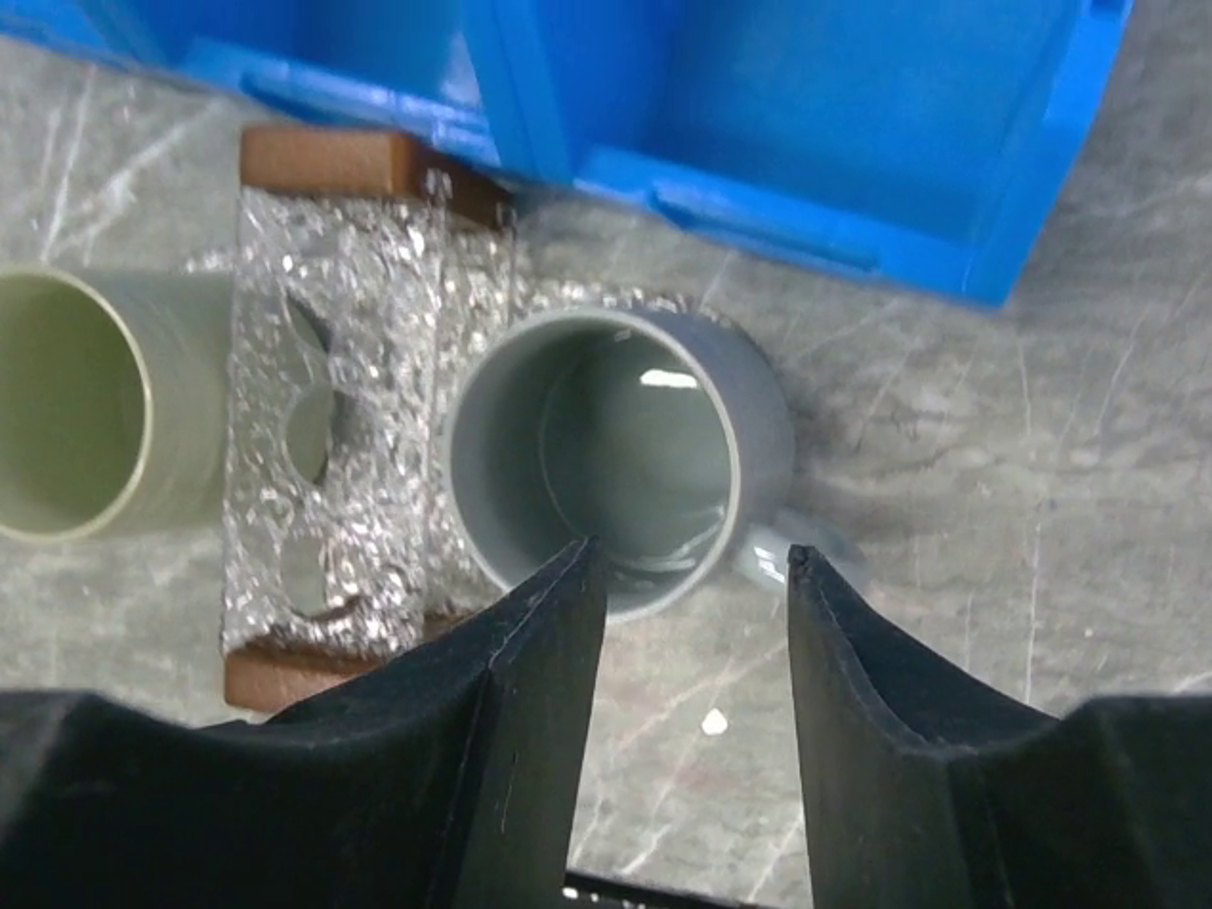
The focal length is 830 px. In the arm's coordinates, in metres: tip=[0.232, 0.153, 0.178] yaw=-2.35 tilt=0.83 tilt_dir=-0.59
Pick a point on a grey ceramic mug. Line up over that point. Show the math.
Grey ceramic mug: pixel (621, 424)
Going straight down, the gripper lands at: (775, 496)
Offset right in the picture ≈ -0.068 m
Offset up in the picture ≈ 0.020 m
Picture right, in the arm's axes = (cos(yaw), sin(yaw)) = (cos(-2.35), sin(-2.35)) = (-0.703, -0.711)
Picture up, in the arm's axes = (-sin(yaw), cos(yaw)) = (0.711, -0.703)
Move = offset right · picture right + offset up · picture up = -0.068 · (-0.703, -0.711) + 0.020 · (0.711, -0.703) = (0.062, 0.034) m
Goal = tip + move = (0.232, 0.153) + (0.062, 0.034) = (0.294, 0.187) m
Length of the move = √(0.062² + 0.034²) = 0.071 m
Lined up before moving (within 0.02 m)? 0.071 ≥ 0.02, so no
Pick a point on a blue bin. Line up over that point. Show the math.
Blue bin: pixel (846, 134)
Going straight down, the gripper lands at: (775, 496)
Offset right in the picture ≈ 0.017 m
Offset up in the picture ≈ 0.126 m
Picture right, in the arm's axes = (cos(yaw), sin(yaw)) = (cos(-2.35), sin(-2.35)) = (-0.703, -0.711)
Picture up, in the arm's axes = (-sin(yaw), cos(yaw)) = (0.711, -0.703)
Move = offset right · picture right + offset up · picture up = 0.017 · (-0.703, -0.711) + 0.126 · (0.711, -0.703) = (0.078, -0.101) m
Goal = tip + move = (0.232, 0.153) + (0.078, -0.101) = (0.310, 0.052) m
Length of the move = √(0.078² + (-0.101)²) = 0.128 m
Lined up before moving (within 0.02 m)? 0.128 ≥ 0.02, so no
